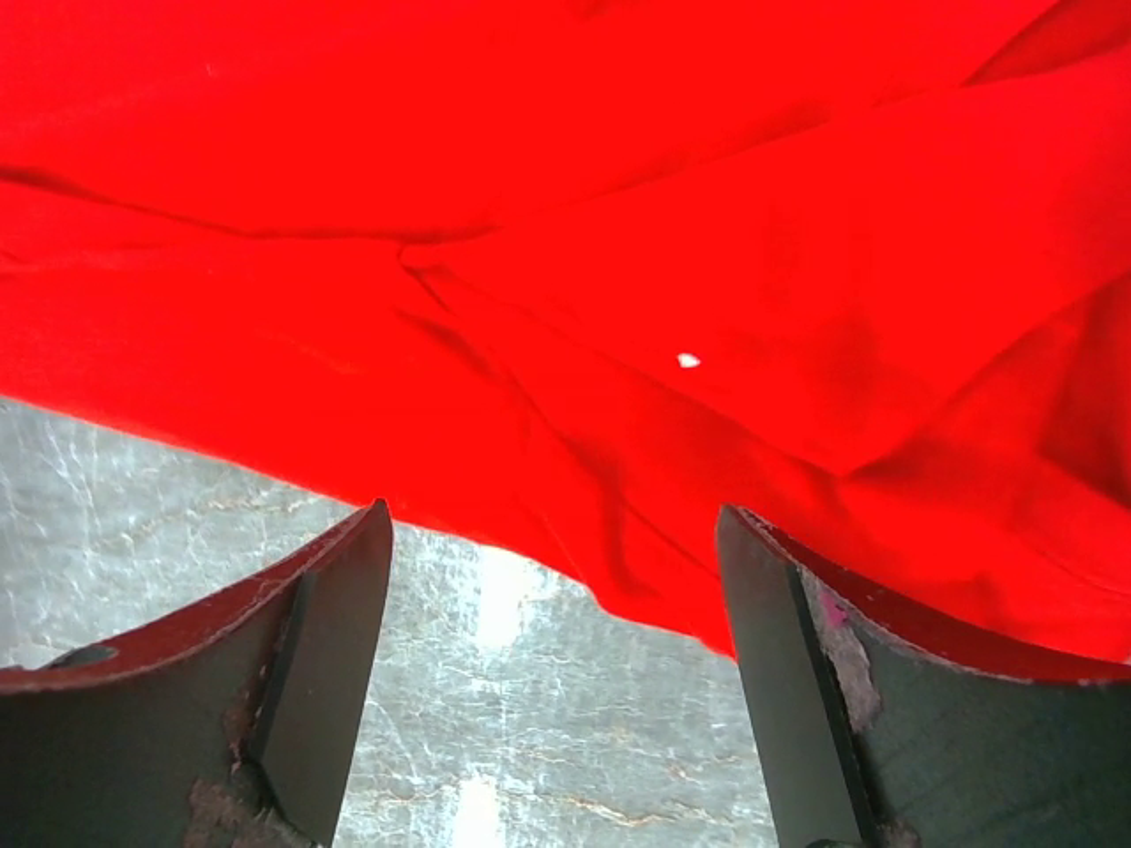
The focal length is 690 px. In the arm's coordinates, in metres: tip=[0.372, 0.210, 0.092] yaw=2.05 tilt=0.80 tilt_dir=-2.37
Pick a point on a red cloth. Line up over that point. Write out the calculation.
Red cloth: at (402, 251)
Spot straight below the gripper: (619, 466)
Gap right in the picture ≈ -0.072 m
Gap up in the picture ≈ 0.069 m
Picture right, in the arm's axes = (cos(yaw), sin(yaw)) = (cos(2.05), sin(2.05)) = (-0.461, 0.887)
Picture up, in the arm's axes = (-sin(yaw), cos(yaw)) = (-0.887, -0.461)
Move = gap right × picture right + gap up × picture up = -0.072 × (-0.461, 0.887) + 0.069 × (-0.887, -0.461) = (-0.028, -0.096) m
New position = tip + move = (0.372, 0.210) + (-0.028, -0.096) = (0.344, 0.114) m
Distance to move = √((-0.028)² + (-0.096)²) = 0.100 m
Lined up before the move (within 0.02 m)? 0.100 ≥ 0.02, so no
